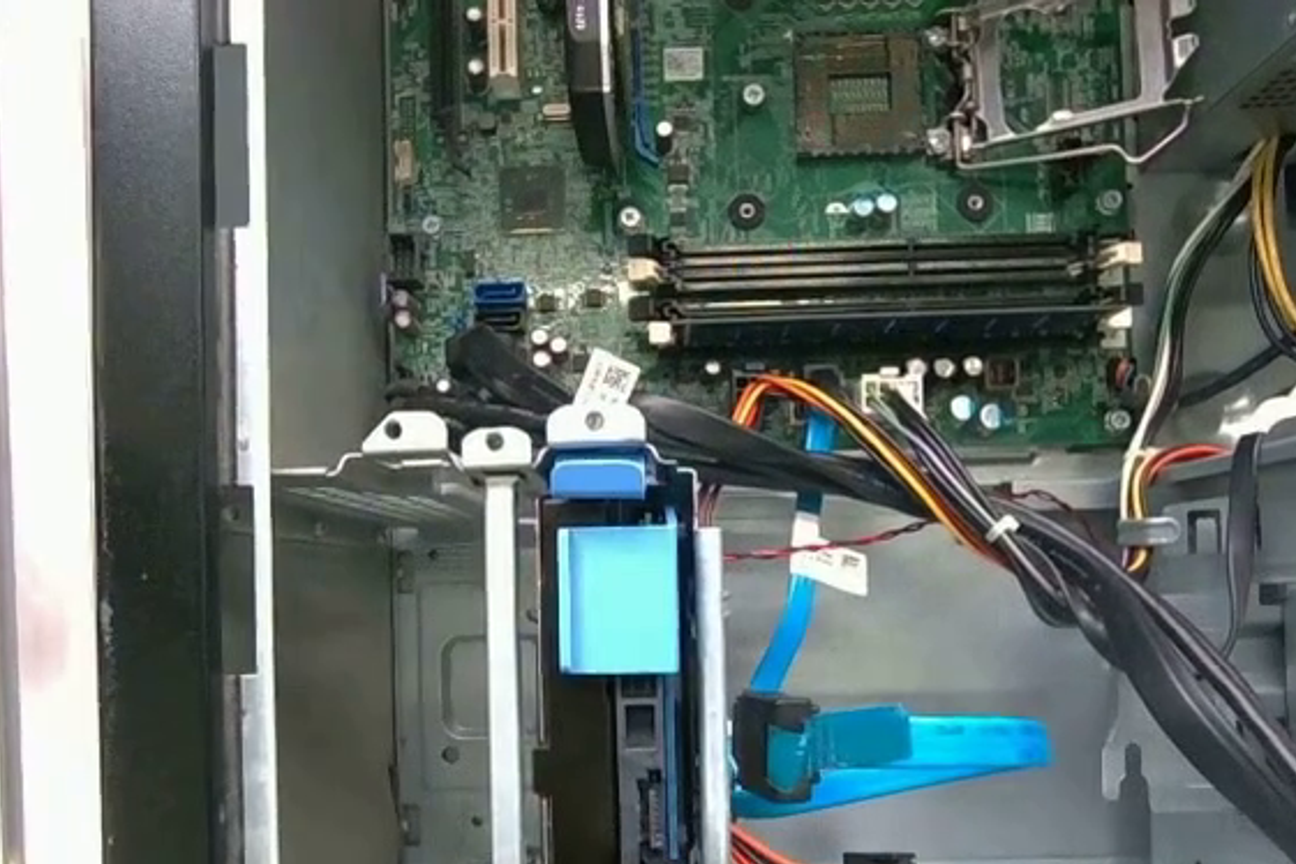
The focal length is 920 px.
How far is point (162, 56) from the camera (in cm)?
15.0
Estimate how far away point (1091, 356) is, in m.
0.299
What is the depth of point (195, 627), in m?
0.149
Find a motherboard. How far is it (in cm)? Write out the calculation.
Pixel: (717, 195)
Endpoints: (389, 219), (1131, 225)
Size in pixels = sqrt((1131 - 389)^2 + (225 - 219)^2) = 742 px
Physical size ≈ 24.5 cm
Depth = focal length * physical size / size in pixels = 920 * 24.5 / 742 = 30.4 cm
